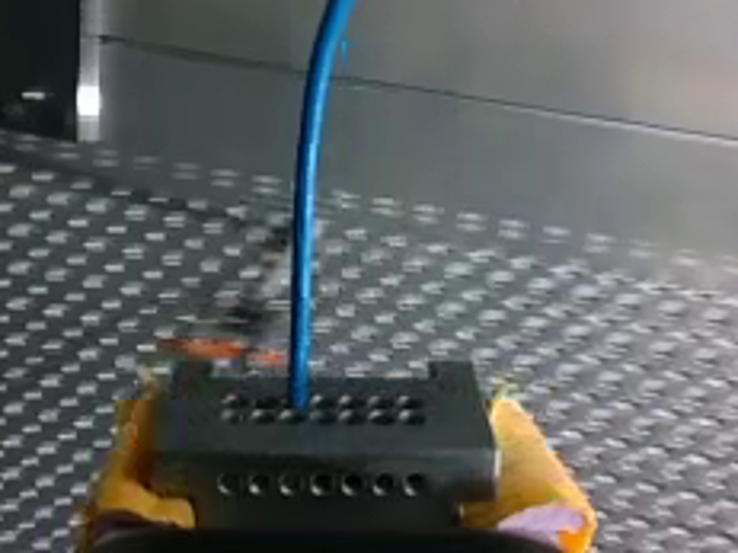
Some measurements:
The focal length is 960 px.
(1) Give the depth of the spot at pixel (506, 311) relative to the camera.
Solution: 0.472 m
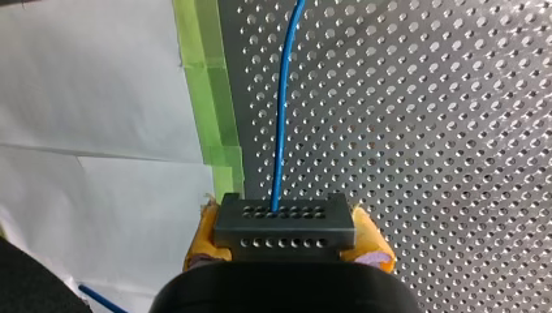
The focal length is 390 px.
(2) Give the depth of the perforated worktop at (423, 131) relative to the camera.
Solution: 0.415 m
